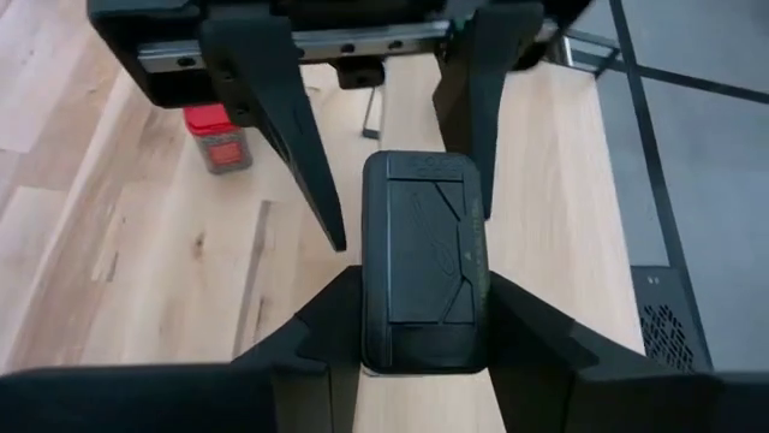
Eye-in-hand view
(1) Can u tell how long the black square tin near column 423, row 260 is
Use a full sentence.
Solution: Tip to tip, the black square tin near column 423, row 260 measures about 5.5 centimetres.
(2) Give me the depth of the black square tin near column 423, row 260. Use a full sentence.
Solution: In camera coordinates, the black square tin near column 423, row 260 has a depth of 9.4 centimetres.
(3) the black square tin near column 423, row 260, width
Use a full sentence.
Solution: The physical width of the black square tin near column 423, row 260 comes out to 3.0 centimetres.
